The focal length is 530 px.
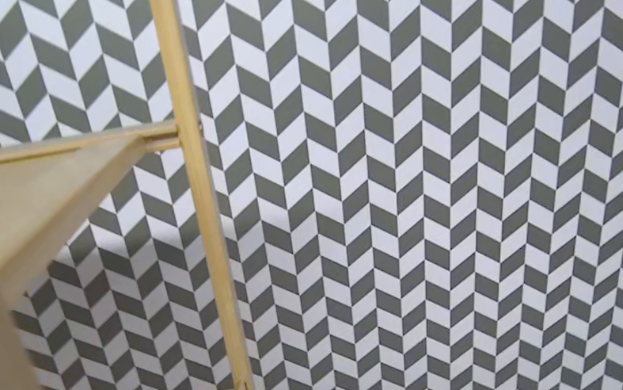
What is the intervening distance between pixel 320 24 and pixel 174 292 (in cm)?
25.6

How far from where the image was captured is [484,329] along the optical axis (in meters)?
0.555

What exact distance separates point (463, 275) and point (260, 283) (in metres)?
0.203

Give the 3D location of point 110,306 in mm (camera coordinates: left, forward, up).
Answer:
(195, 503, -104)

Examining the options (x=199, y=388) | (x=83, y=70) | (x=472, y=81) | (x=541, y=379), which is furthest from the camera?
(x=541, y=379)

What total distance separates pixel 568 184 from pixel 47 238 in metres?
0.501

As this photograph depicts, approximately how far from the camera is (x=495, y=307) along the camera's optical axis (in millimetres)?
552

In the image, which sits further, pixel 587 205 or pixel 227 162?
pixel 587 205

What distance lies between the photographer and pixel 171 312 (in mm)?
511

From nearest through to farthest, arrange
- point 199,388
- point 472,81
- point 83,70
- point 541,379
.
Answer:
1. point 83,70
2. point 472,81
3. point 199,388
4. point 541,379

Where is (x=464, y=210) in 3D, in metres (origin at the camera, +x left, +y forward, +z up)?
(-0.146, 0.522, -0.019)

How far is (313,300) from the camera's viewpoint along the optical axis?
52.5 cm

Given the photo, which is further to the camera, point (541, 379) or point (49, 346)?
point (541, 379)

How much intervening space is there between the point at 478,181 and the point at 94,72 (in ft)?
1.139

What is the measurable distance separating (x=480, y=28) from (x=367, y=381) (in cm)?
32.8

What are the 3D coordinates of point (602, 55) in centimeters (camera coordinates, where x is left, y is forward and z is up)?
(-24.8, 50.1, 10.3)

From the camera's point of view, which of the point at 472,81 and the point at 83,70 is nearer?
the point at 83,70

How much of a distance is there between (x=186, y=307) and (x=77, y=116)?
0.606 feet

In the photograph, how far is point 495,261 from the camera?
53.9cm

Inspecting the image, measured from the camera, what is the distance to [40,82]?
0.455 m

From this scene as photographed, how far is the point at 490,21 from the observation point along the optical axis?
48.4 cm

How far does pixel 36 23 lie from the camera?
17.56 inches

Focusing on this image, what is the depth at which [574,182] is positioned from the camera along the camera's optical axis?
52.8cm
